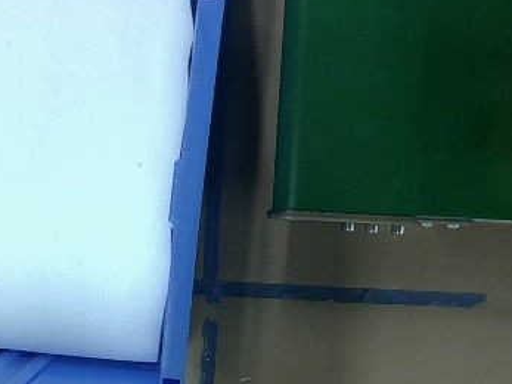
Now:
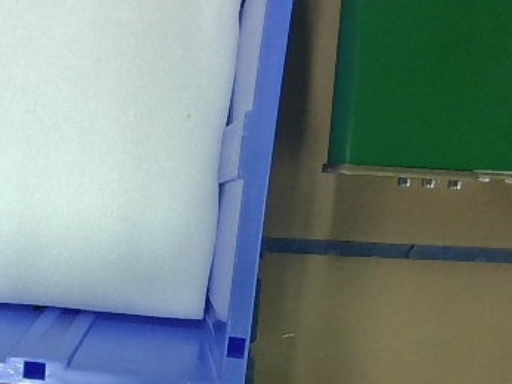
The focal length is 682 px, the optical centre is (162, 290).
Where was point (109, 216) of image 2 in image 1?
[64, 261]
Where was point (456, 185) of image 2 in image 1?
[400, 230]
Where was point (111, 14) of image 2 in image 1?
[65, 68]
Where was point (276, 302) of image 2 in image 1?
[233, 345]
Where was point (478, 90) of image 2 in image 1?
[415, 138]
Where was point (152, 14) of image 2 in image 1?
[104, 68]
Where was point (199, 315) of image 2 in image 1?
[154, 358]
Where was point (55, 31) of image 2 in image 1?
[11, 85]
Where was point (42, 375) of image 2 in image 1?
out of view
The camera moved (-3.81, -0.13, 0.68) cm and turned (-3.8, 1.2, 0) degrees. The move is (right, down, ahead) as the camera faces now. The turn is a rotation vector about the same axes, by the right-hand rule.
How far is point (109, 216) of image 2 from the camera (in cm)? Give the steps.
Match in image 1: (64, 261)
Lens distortion: small
Without the rotation = (64, 261) rotated by (3.8, -1.2, 0) degrees = (49, 215)
Disparity in x = 49 - 109 = -60 px
Pixels from centre = 49 - 162 = -113 px
Depth = (focal length × move right - pixels from centre × move ahead) / disparity = (682 × (-3.81) - (-113) × 0.68) / (-60) = (-2598.42 - (-76.84)) / (-60) = -2521.58 / (-60) = 42.0 cm
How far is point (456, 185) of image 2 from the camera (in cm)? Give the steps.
Match in image 1: (400, 230)
Lens distortion: small
Without the rotation = (400, 230) rotated by (3.8, -1.2, 0) degrees = (386, 185)
Disparity in x = 386 - 456 = -70 px
Pixels from centre = 386 - 162 = 224 px
Depth = (focal length × move right - pixels from centre × move ahead) / disparity = (682 × (-3.81) - 224 × 0.68) / (-70) = (-2598.42 - 152.32) / (-70) = -2750.74 / (-70) = 39.3 cm
